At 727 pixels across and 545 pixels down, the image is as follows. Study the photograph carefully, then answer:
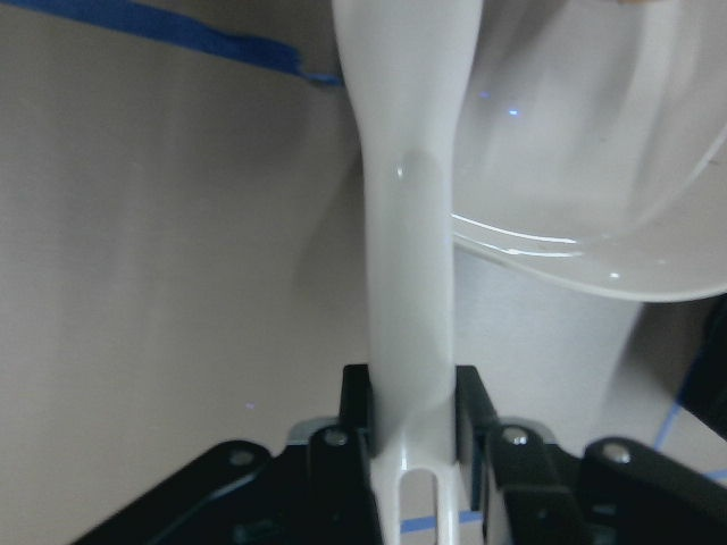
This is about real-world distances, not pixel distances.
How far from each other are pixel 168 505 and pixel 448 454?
0.071 m

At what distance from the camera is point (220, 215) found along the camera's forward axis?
8.06 inches

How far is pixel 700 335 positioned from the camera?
359 millimetres

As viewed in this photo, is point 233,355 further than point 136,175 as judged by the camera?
Yes

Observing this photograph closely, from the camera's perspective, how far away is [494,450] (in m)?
0.112

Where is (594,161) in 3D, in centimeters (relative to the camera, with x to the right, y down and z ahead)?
(11.0, -5.4, 26.4)

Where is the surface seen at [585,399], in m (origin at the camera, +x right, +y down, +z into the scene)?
(0.135, 0.081, 0.336)

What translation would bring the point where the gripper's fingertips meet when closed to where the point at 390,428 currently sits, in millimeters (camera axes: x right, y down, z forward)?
(-7, 2, -23)

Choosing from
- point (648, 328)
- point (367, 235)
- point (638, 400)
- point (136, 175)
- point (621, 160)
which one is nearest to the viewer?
point (367, 235)

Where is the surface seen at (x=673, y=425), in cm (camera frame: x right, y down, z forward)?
(21.9, 11.3, 38.7)

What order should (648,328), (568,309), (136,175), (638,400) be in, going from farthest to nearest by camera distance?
1. (638,400)
2. (648,328)
3. (568,309)
4. (136,175)

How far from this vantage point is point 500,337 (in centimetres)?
28.7

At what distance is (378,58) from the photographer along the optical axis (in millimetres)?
128

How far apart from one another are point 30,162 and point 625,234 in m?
0.260

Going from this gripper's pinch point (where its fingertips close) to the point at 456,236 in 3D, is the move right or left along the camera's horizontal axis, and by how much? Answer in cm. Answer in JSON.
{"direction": "right", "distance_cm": 2.6}

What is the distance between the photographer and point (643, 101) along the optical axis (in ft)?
0.863

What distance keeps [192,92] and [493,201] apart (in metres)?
0.140

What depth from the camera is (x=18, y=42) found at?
161 mm

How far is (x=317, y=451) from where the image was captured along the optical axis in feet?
0.354

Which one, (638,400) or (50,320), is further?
(638,400)

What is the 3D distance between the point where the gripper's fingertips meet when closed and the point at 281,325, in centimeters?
9.1

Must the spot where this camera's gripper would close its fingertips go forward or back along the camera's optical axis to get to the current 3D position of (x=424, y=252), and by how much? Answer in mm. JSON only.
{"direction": "back", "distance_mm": 26}

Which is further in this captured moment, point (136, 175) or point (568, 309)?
point (568, 309)

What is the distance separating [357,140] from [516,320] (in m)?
0.136

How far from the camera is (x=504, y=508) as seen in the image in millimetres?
85

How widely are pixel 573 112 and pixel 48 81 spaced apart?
21.4 cm

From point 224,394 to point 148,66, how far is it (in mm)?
136
